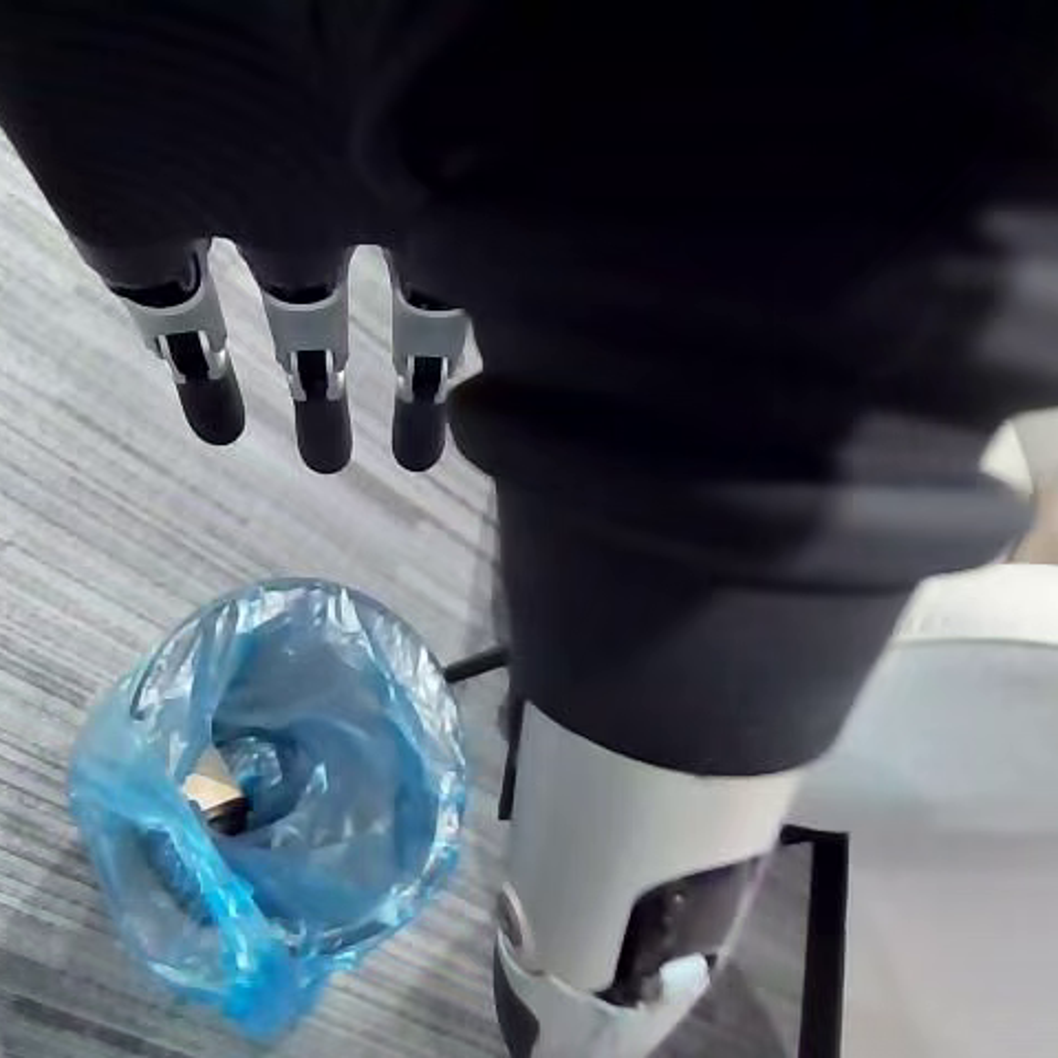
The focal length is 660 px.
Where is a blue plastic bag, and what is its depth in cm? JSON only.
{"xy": [225, 898], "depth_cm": 30.5}
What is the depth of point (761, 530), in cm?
5.0
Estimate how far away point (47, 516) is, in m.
0.586
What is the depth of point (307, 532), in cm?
71.3
